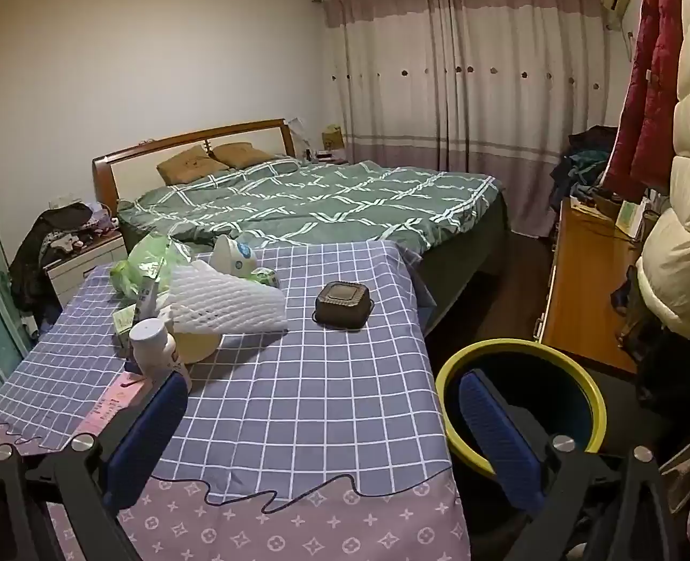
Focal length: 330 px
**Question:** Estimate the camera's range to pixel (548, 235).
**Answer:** 250.4 centimeters

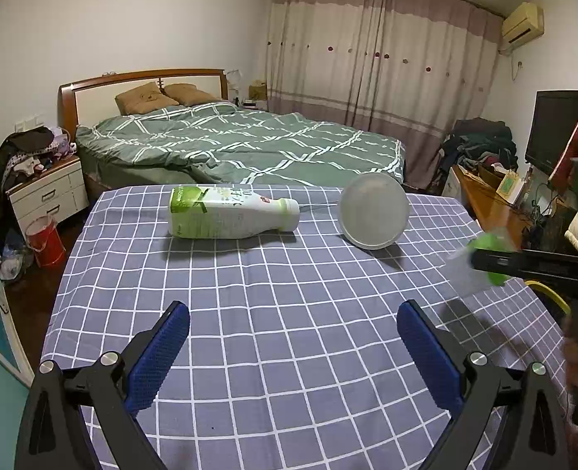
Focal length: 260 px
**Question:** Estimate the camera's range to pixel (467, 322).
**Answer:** 21.8 centimeters

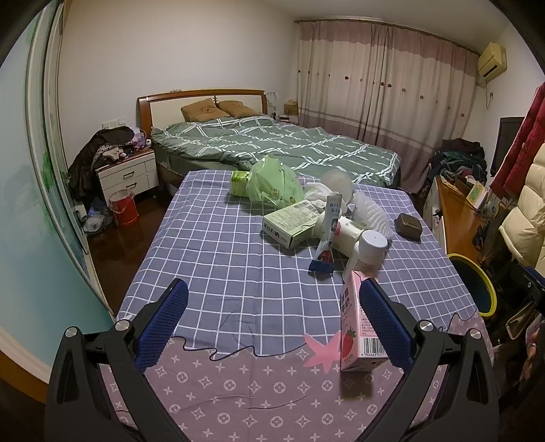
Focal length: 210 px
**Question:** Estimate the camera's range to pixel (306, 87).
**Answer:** 291.7 centimeters

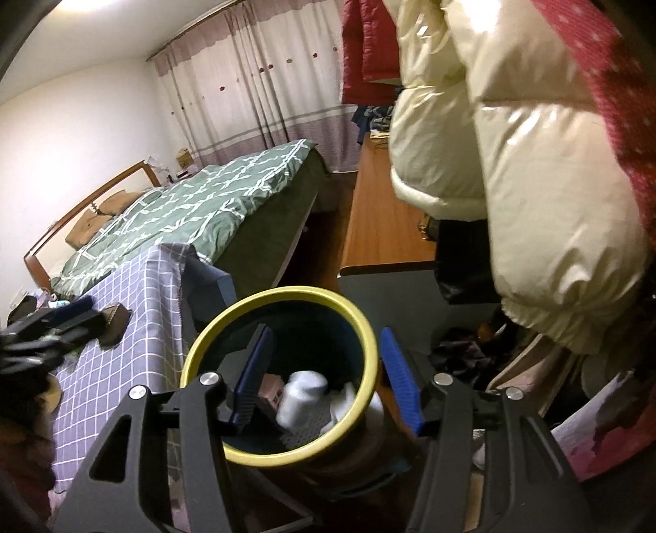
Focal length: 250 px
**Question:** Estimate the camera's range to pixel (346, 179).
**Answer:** 264.7 centimeters

